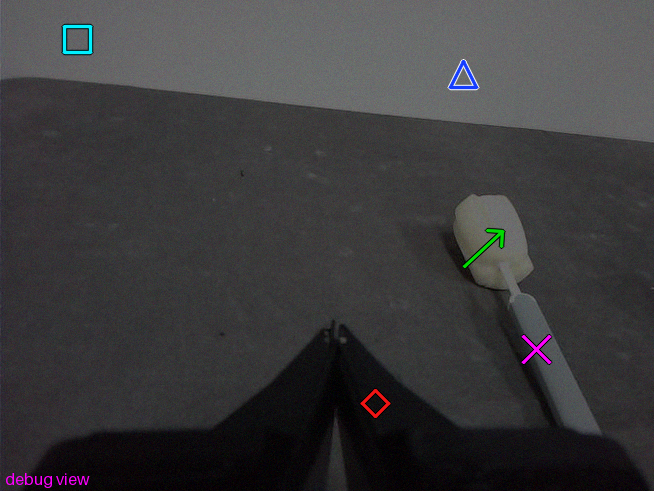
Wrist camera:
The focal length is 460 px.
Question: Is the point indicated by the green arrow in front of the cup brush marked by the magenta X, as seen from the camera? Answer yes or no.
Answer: No.

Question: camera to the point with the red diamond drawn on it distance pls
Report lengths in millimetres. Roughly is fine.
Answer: Around 87 mm.

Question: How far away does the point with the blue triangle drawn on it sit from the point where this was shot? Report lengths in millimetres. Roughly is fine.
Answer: Around 731 mm.

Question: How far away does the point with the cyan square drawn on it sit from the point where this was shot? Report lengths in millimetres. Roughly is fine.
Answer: Around 637 mm.

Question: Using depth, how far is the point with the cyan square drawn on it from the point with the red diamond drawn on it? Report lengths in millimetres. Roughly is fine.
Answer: Around 728 mm.

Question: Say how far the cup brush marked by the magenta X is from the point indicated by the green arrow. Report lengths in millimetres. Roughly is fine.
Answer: Around 109 mm.

